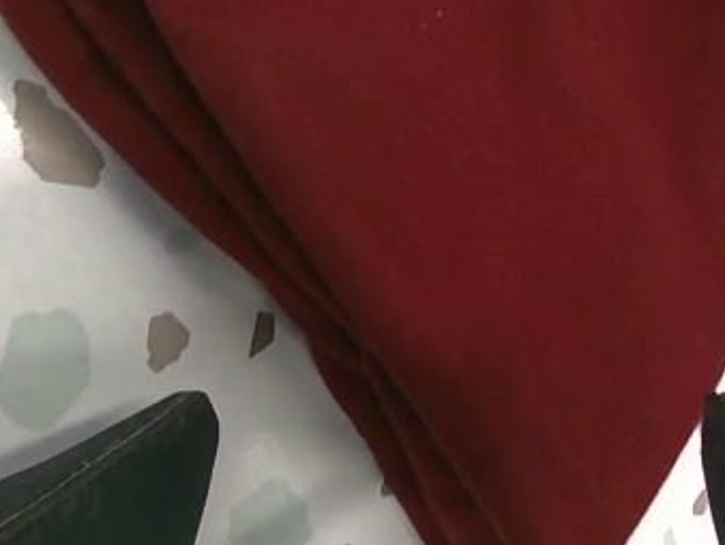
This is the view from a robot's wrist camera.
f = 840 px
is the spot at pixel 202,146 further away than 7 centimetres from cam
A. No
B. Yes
B. Yes

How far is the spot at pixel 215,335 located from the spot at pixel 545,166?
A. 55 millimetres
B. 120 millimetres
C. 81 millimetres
C. 81 millimetres

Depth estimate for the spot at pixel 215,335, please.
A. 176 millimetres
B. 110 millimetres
A. 176 millimetres

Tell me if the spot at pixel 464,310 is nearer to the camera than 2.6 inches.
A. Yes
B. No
B. No

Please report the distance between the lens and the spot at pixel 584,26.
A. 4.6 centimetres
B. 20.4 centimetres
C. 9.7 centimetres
B. 20.4 centimetres

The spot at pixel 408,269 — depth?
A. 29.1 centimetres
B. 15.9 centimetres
B. 15.9 centimetres

